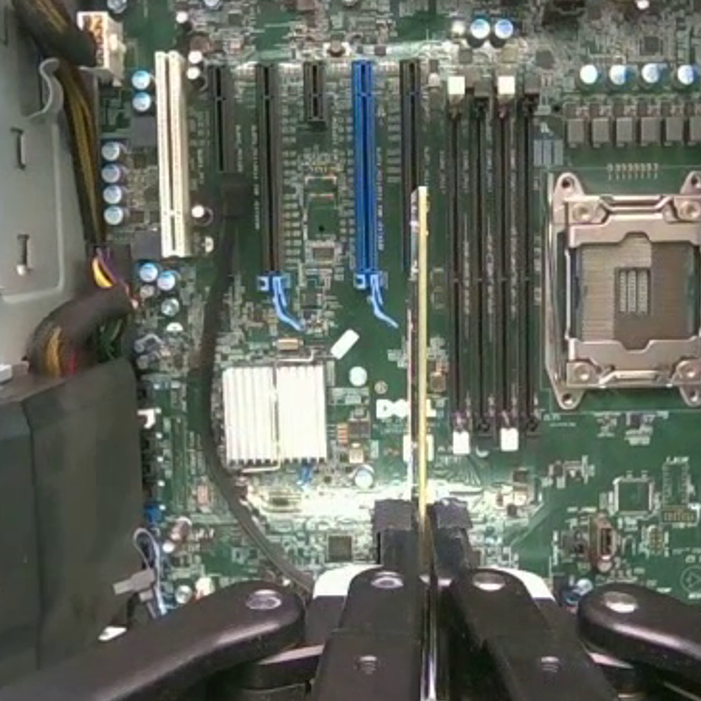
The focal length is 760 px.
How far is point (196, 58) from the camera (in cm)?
32.1
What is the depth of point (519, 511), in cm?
34.0
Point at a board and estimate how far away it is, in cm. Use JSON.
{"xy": [648, 467], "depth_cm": 33.8}
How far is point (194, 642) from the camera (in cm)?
9.2
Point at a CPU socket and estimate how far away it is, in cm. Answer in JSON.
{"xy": [630, 277], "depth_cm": 32.9}
